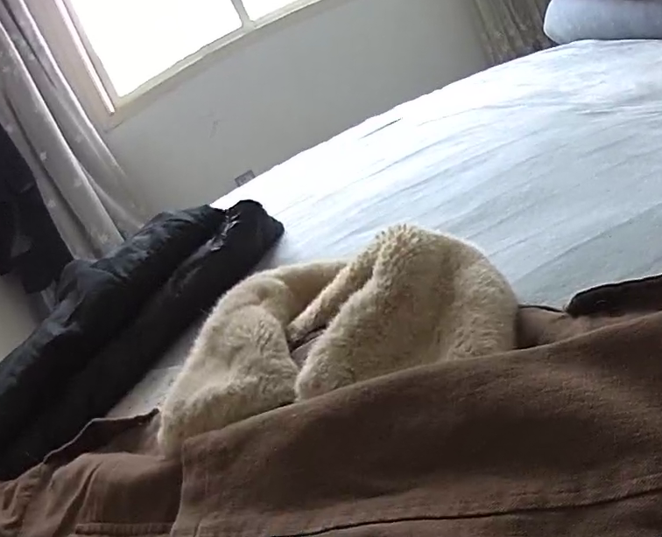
[INFO] the surface at 633,11 vs the cream fur collar at 347,321 nearer camera: the cream fur collar at 347,321
[INFO] the surface at 278,463 z-depth: 11 inches
[INFO] farther from viewpoint the black jacket at 110,330 vs the large brown coat at 522,487: the black jacket
[INFO] more distant of the surface at 601,421 / the surface at 387,289: the surface at 387,289
